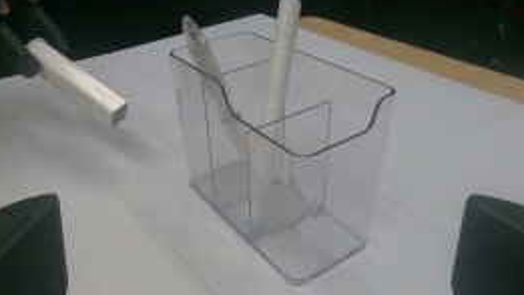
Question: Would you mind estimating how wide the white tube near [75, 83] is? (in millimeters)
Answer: Something like 25 millimeters.

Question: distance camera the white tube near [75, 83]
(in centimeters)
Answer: The depth is 33 centimeters.

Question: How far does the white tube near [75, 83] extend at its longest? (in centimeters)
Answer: 9 centimeters, roughly.

